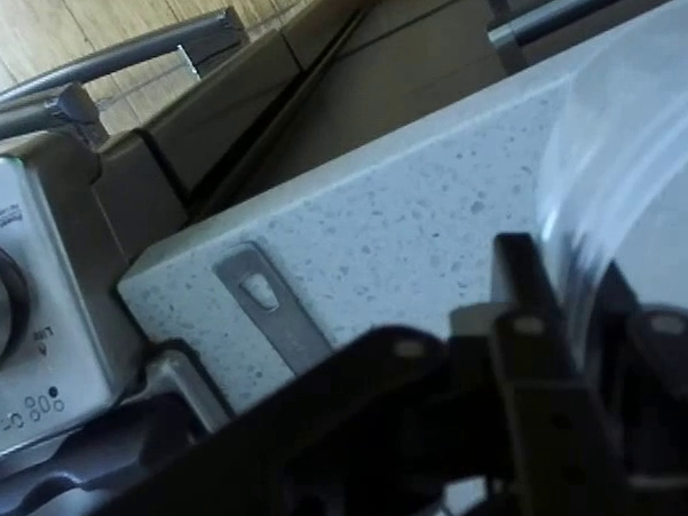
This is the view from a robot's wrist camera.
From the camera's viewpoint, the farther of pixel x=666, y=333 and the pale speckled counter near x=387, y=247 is the pale speckled counter near x=387, y=247.
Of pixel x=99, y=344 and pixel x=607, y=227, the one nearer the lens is pixel x=607, y=227.
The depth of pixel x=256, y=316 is 33.9cm.
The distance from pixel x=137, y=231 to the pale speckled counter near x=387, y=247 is 12.4cm.
